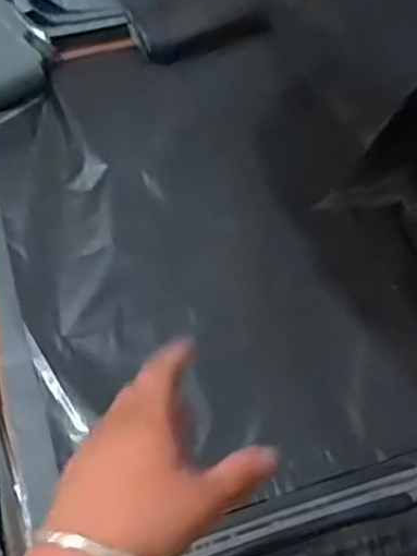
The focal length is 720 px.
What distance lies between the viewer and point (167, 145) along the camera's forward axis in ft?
2.75

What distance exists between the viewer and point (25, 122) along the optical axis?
33.77 inches

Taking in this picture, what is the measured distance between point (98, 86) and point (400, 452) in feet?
1.87

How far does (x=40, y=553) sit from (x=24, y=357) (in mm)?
371

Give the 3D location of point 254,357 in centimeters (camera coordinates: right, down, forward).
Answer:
(4.5, 7.8, 69.7)

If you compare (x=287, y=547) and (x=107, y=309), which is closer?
(x=287, y=547)

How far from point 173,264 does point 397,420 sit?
27.7 centimetres

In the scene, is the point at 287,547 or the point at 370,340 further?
the point at 370,340

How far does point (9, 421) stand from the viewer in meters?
0.68

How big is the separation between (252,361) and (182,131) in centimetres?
29.6

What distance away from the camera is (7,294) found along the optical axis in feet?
2.40

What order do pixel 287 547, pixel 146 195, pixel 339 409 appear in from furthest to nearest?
pixel 146 195 → pixel 339 409 → pixel 287 547

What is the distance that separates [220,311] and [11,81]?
379mm

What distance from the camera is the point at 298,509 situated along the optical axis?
627 millimetres

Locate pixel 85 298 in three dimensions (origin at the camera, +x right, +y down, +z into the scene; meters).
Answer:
(-0.125, 0.023, 0.740)

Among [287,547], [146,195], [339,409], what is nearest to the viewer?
[287,547]

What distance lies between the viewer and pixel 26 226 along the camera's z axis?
2.550 ft

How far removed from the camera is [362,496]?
2.066ft

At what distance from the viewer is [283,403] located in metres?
0.68

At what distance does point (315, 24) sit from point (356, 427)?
45.2 cm

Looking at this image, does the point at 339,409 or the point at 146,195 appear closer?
the point at 339,409

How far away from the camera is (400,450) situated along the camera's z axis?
648 mm

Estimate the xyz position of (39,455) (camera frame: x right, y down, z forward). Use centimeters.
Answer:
(-15.4, 16.2, 64.2)
